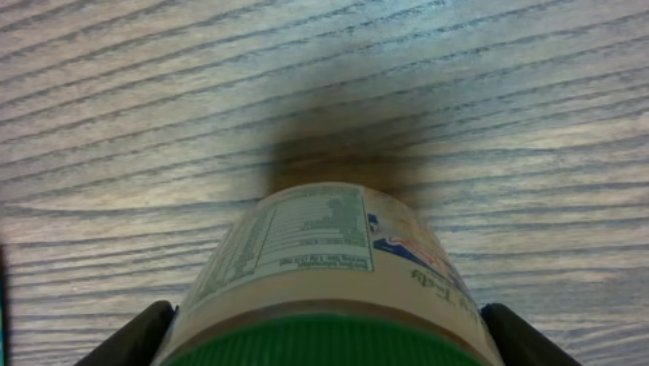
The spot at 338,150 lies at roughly 6 inches from the camera.
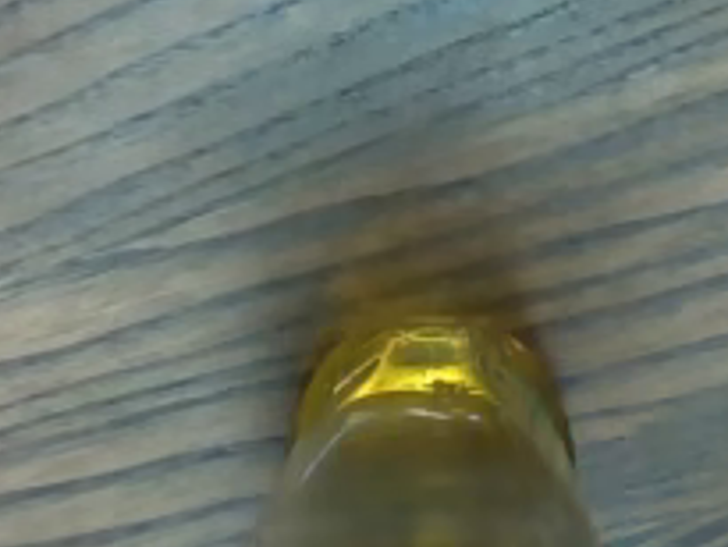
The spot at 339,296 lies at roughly 7 inches from the camera.
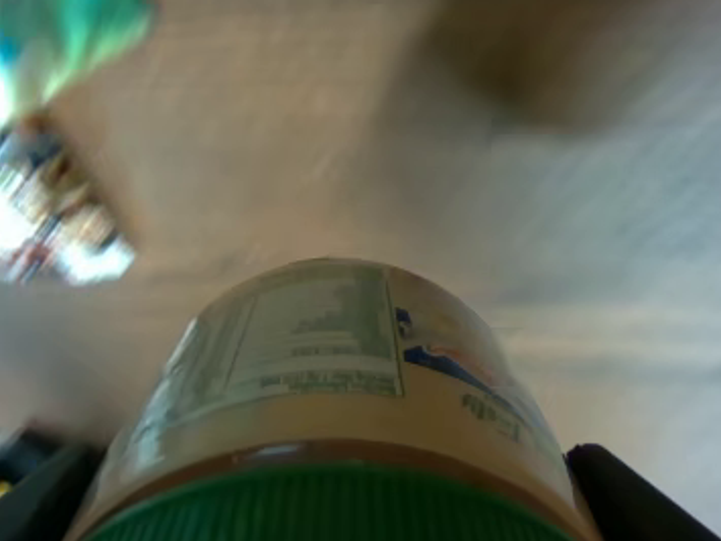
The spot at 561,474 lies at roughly 3 inches from the camera.
